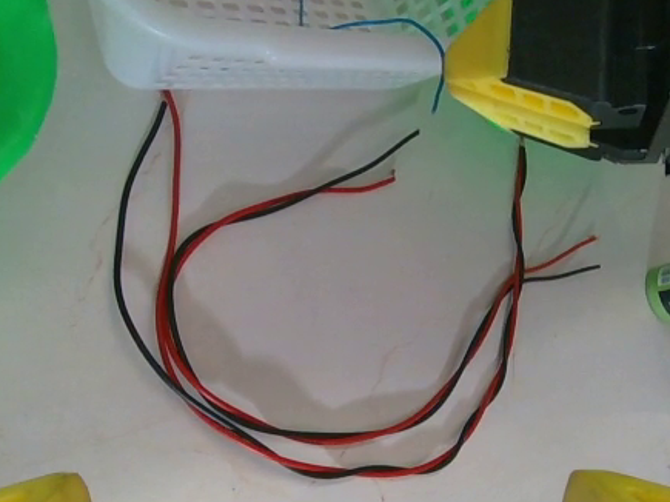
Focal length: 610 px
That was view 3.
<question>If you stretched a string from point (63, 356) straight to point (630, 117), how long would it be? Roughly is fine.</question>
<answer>approximately 24 centimetres</answer>
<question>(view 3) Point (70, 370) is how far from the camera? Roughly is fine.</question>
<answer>approximately 25 centimetres</answer>
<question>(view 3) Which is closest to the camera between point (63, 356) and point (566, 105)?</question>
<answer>point (566, 105)</answer>
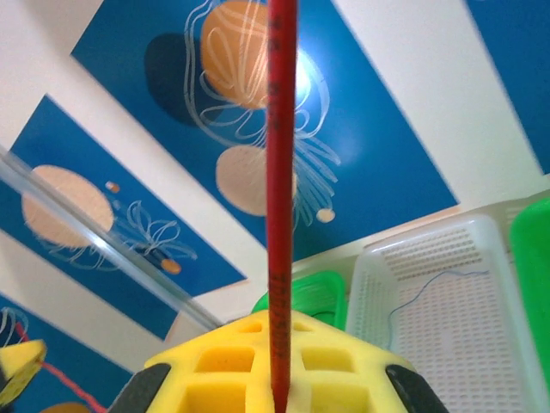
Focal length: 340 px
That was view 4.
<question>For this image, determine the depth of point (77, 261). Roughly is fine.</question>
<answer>approximately 87 centimetres</answer>
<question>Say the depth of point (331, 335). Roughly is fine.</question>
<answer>approximately 8 centimetres</answer>
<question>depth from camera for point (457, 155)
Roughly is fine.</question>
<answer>approximately 53 centimetres</answer>
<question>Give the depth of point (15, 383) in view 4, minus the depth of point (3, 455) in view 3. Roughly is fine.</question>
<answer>12 centimetres</answer>
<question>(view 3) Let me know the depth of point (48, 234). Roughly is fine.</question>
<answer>approximately 26 centimetres</answer>
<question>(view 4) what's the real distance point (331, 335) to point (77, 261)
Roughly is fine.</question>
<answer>approximately 96 centimetres</answer>
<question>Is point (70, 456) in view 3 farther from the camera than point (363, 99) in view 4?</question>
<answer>no</answer>
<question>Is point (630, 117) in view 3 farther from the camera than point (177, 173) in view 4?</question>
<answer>no</answer>
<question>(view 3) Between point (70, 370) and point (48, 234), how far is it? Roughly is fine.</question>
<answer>approximately 6 centimetres</answer>
